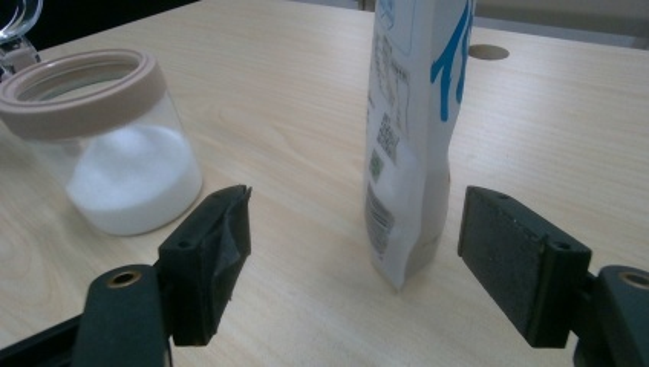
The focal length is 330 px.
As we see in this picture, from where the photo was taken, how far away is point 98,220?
0.676 ft

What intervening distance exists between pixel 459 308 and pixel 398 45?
0.13 meters

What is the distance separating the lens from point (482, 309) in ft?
0.54

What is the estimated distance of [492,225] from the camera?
3.32 inches

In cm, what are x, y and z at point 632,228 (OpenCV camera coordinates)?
(18.1, 2.7, 19.3)

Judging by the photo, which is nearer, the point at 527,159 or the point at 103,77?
the point at 103,77

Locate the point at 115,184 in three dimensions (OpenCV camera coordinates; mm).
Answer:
(-118, 1, 188)

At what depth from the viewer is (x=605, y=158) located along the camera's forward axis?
0.786ft

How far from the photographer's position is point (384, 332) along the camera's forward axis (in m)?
0.16

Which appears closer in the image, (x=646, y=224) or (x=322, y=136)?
(x=646, y=224)

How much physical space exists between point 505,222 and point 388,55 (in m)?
0.07

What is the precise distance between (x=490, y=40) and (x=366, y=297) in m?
0.39

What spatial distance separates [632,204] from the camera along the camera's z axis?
0.678ft

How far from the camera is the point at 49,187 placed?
259 millimetres

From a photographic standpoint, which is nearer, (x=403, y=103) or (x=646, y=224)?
(x=403, y=103)

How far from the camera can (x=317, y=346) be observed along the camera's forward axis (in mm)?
156

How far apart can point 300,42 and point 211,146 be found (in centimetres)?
23.7
